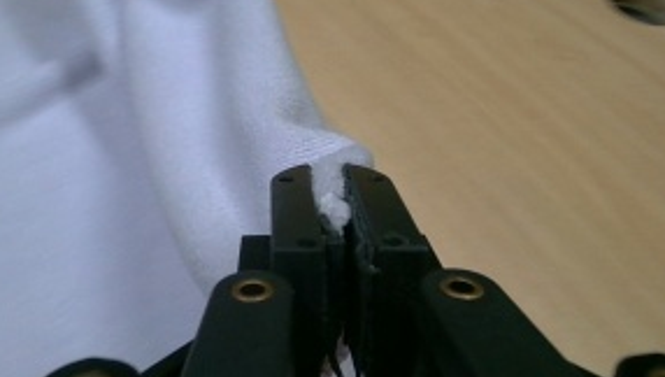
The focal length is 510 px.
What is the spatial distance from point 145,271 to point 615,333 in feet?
0.642

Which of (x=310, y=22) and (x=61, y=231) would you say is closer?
(x=61, y=231)

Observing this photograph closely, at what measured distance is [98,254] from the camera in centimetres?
21.2

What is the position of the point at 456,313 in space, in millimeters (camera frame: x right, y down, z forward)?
(16, 16, 66)

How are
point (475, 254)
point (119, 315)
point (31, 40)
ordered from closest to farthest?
point (119, 315)
point (475, 254)
point (31, 40)

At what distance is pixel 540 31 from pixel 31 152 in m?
0.313

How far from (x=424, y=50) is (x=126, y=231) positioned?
0.673ft

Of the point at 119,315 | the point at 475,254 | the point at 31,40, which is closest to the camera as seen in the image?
the point at 119,315

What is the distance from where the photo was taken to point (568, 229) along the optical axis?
0.247 m

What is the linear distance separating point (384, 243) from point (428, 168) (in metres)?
0.188

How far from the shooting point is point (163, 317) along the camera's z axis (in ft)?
0.650

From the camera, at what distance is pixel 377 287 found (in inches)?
3.00

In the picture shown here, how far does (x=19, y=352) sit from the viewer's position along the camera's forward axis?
0.186 metres

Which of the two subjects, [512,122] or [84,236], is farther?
[512,122]

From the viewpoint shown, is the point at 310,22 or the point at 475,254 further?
the point at 310,22

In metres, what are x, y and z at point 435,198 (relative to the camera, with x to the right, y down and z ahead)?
(0.049, 0.005, 0.249)

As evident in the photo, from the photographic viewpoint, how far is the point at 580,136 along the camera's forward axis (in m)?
0.284

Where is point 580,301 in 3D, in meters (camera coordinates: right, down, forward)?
(0.104, 0.048, 0.226)

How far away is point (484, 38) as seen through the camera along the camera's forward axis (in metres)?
0.328

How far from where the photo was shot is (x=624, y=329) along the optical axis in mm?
221

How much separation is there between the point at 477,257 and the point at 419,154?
6.1cm

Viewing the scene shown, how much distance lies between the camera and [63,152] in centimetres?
24.1

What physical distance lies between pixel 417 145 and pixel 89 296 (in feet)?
0.565
